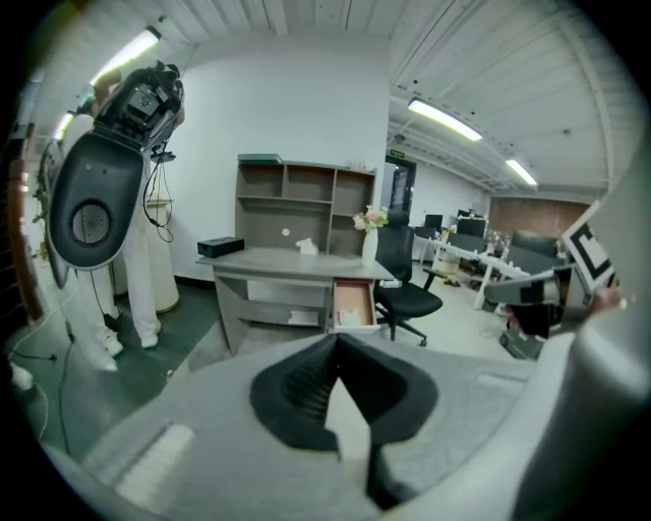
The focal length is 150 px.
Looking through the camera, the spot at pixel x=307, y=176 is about 3.1 ft away.
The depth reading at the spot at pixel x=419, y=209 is 11.3 ft.
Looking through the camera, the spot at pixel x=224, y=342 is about 2.8 ft away.
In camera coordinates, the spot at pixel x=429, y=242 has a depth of 9.2 ft.
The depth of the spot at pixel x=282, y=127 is 2.7 ft.
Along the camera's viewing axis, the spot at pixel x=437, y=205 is 11.2 ft out.
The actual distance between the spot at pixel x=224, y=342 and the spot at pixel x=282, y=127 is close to 5.0 ft.
